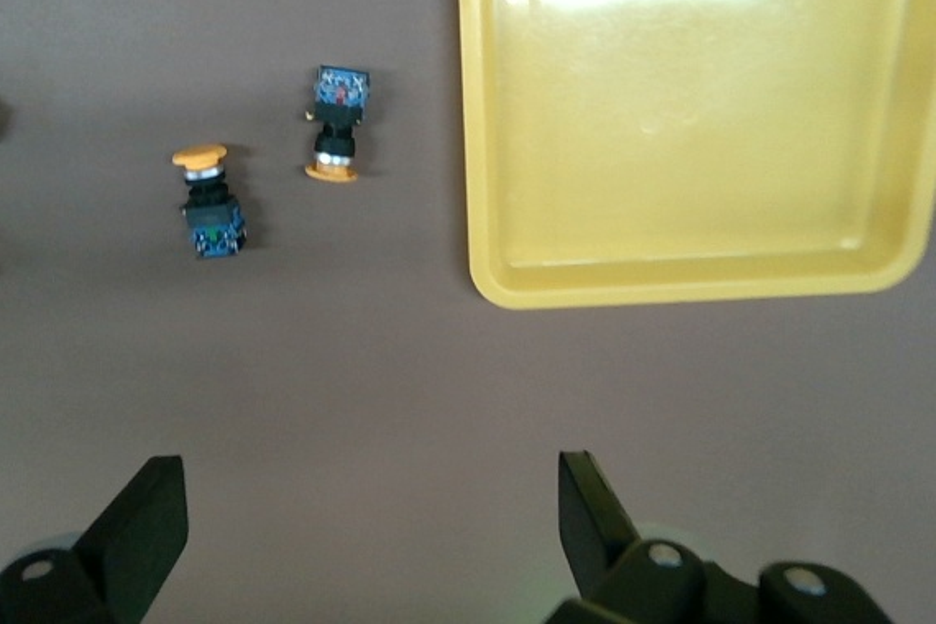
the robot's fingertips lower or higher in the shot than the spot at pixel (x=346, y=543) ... Higher.
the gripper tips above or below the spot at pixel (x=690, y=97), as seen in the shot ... Below.
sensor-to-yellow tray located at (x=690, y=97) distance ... 0.46 m.
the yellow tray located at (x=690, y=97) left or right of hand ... Right.
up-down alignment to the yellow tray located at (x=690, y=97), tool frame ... Up 0.12 m.
